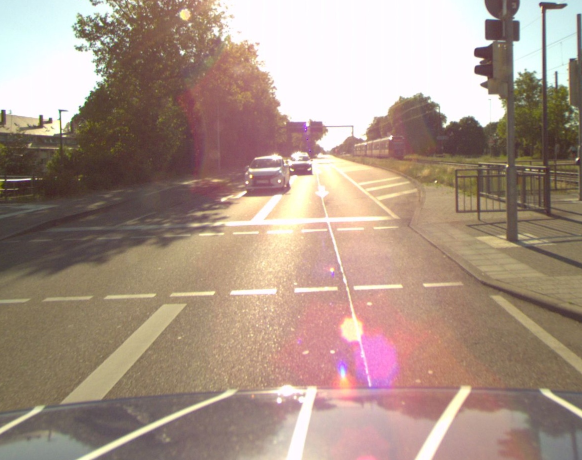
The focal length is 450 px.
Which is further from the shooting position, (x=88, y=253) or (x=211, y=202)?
(x=211, y=202)

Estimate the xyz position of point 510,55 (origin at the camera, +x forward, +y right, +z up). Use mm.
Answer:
(6373, 3300, 2619)

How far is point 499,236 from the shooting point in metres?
6.98

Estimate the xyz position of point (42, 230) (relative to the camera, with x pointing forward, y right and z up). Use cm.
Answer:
(1117, -586, 6)

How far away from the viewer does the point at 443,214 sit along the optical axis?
1030cm

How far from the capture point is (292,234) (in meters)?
9.45

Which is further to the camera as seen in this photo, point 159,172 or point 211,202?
point 159,172

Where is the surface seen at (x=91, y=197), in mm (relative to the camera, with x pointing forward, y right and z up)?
(17410, -7443, 1296)

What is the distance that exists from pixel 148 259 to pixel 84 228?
15.3 feet

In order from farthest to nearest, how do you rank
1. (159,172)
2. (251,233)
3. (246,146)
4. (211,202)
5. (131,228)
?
1. (246,146)
2. (159,172)
3. (211,202)
4. (131,228)
5. (251,233)

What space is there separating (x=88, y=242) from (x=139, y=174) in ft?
48.8

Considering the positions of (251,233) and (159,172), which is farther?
(159,172)

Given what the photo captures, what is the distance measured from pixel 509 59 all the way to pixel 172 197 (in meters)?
13.6

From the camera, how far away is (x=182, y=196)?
18.2 meters

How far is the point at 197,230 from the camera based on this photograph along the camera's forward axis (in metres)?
10.7

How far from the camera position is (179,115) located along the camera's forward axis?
3314 cm

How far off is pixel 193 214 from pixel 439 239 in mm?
7911

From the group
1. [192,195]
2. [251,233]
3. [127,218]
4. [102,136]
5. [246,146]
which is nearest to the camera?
[251,233]

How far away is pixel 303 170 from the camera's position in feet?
109

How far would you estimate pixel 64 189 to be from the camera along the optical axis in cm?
1690

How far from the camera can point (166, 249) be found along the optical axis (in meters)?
8.65

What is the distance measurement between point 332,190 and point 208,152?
22198 mm

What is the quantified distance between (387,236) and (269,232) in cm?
257
